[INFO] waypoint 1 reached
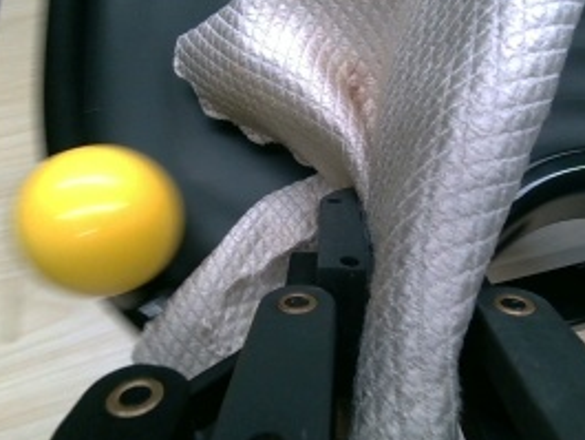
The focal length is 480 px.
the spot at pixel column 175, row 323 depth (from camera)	12.7 centimeters
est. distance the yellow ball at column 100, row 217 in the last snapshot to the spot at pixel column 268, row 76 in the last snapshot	5.5 centimeters
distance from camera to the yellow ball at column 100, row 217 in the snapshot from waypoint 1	10.1 centimeters
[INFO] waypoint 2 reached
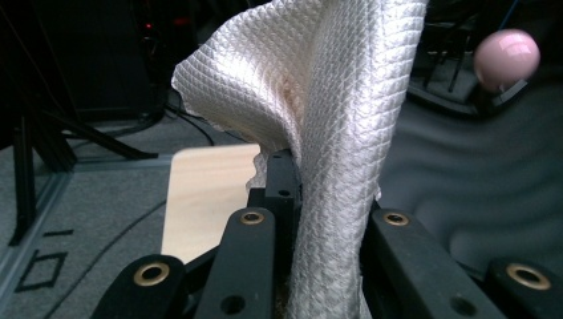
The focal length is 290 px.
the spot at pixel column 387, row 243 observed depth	6.5 centimeters
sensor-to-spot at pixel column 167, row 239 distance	35.4 centimeters
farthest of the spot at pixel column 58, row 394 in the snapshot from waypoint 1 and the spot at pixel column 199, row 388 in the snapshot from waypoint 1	the spot at pixel column 58, row 394 in the snapshot from waypoint 1
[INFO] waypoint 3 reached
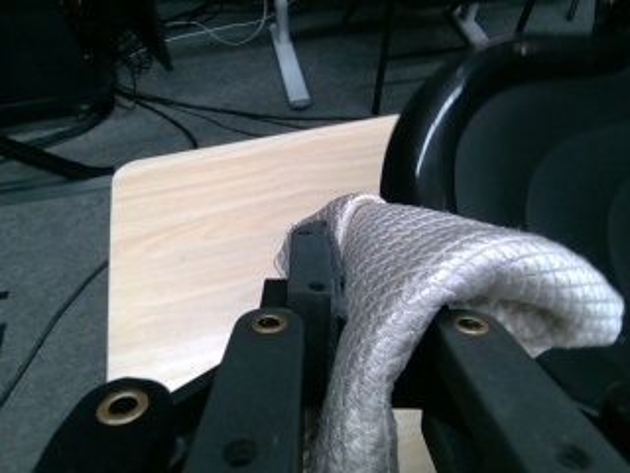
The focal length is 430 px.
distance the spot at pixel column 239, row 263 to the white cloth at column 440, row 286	29.4 centimeters
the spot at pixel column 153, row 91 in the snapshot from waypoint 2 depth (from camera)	145.7 centimeters
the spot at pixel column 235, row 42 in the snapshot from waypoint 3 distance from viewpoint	169.4 centimeters
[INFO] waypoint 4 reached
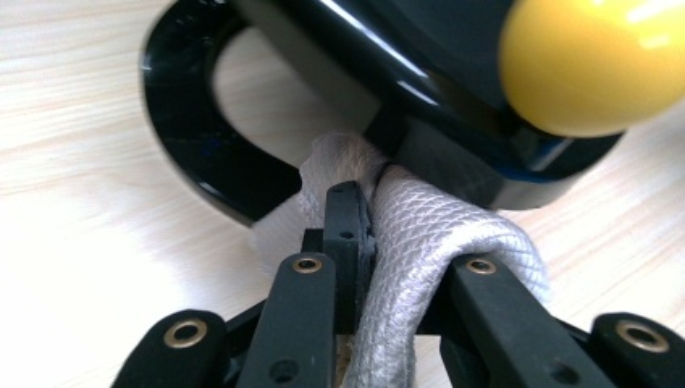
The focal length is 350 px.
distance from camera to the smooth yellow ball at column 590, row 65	5.6 centimeters
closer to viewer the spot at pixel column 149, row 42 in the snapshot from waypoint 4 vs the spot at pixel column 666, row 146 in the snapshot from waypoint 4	the spot at pixel column 149, row 42 in the snapshot from waypoint 4
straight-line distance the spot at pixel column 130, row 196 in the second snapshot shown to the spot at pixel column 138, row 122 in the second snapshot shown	49.2 centimeters
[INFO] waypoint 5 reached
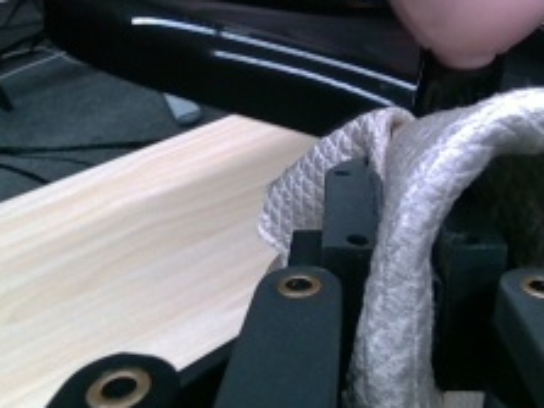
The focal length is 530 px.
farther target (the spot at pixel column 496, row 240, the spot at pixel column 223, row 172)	the spot at pixel column 223, row 172
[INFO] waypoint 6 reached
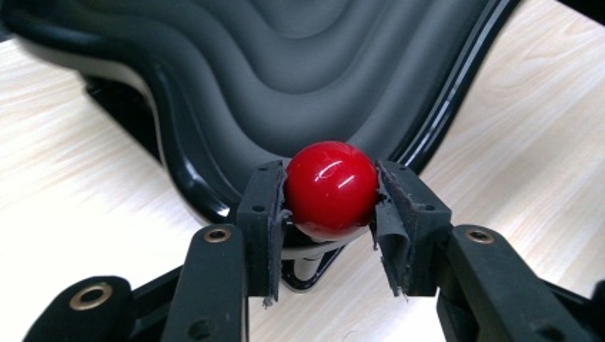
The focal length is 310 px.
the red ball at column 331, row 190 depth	8.9 centimeters
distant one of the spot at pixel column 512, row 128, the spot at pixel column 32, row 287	the spot at pixel column 512, row 128
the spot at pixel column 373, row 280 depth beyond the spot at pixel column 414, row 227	14.7 centimeters
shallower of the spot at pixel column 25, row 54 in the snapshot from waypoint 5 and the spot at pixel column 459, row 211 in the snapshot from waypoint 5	the spot at pixel column 459, row 211 in the snapshot from waypoint 5
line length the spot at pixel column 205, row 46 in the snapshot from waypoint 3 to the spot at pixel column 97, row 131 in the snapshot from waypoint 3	56.9 centimeters
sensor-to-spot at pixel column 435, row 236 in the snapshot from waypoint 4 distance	7.8 centimeters
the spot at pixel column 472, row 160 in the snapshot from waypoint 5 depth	7.4 centimeters
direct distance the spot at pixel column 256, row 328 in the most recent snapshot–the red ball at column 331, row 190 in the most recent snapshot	15.4 centimeters
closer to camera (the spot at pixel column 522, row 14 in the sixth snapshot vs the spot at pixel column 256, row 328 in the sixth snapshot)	the spot at pixel column 256, row 328 in the sixth snapshot
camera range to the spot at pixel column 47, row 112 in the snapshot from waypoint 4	20.4 centimeters
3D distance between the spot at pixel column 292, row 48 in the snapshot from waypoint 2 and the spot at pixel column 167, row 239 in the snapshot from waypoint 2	31.5 centimeters
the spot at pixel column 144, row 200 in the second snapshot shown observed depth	116.2 centimeters
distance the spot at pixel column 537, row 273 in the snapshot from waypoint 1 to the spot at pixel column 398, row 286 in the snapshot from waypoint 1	19.6 centimeters
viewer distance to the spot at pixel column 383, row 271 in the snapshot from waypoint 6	22.5 centimeters
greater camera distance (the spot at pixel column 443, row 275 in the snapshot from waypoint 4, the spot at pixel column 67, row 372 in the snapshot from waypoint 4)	the spot at pixel column 67, row 372 in the snapshot from waypoint 4
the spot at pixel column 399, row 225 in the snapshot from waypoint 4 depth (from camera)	8.4 centimeters
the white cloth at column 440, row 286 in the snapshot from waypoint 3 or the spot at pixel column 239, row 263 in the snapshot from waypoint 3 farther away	the spot at pixel column 239, row 263 in the snapshot from waypoint 3
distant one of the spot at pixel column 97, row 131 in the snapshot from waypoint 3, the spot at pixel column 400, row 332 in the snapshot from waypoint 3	the spot at pixel column 97, row 131 in the snapshot from waypoint 3
